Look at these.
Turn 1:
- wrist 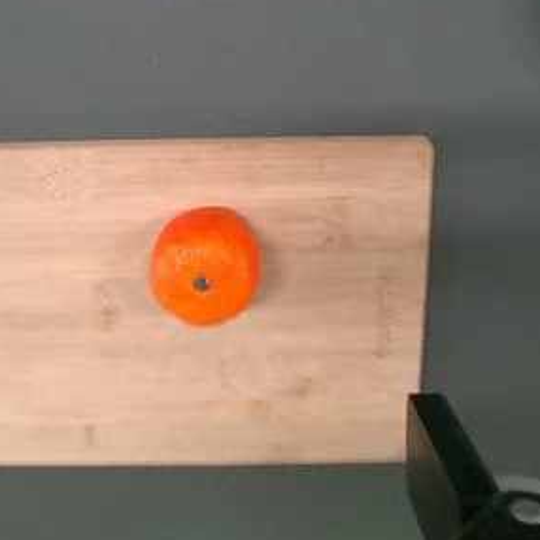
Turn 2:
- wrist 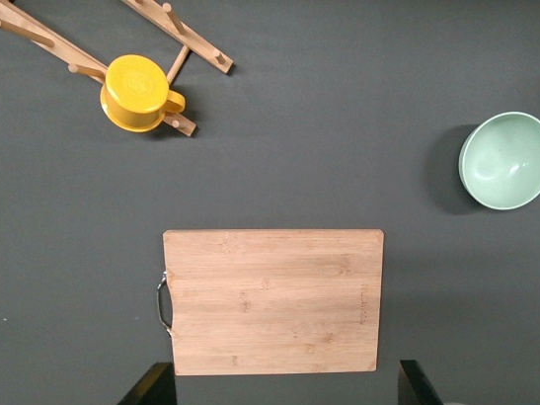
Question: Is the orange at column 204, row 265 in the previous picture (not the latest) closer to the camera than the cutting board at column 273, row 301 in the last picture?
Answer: Yes.

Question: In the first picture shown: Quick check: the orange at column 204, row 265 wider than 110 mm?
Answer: No.

